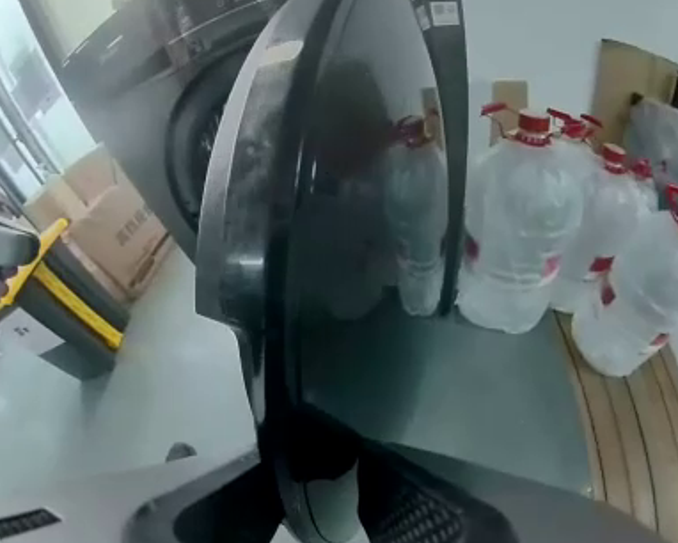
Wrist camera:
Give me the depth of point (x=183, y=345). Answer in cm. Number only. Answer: 88.9
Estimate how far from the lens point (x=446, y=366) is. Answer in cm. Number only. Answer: 66.0
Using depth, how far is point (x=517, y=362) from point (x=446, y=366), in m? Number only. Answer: 0.201
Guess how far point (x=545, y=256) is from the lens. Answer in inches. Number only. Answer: 19.5
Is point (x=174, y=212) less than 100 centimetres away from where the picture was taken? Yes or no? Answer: Yes
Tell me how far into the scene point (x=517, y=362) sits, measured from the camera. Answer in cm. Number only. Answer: 62.7
